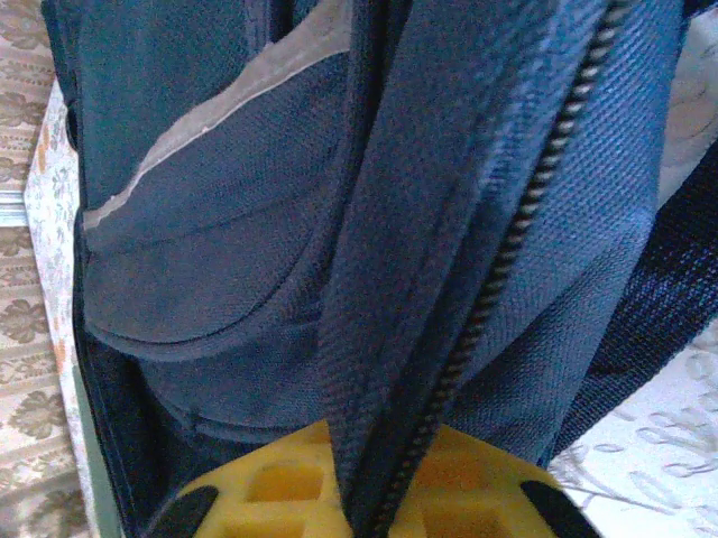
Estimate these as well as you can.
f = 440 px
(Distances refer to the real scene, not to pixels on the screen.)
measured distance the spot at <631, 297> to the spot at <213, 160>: 11 cm
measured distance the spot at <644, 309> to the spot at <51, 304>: 69 cm
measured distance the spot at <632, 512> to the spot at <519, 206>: 11 cm
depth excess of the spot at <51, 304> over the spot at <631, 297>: 48 cm
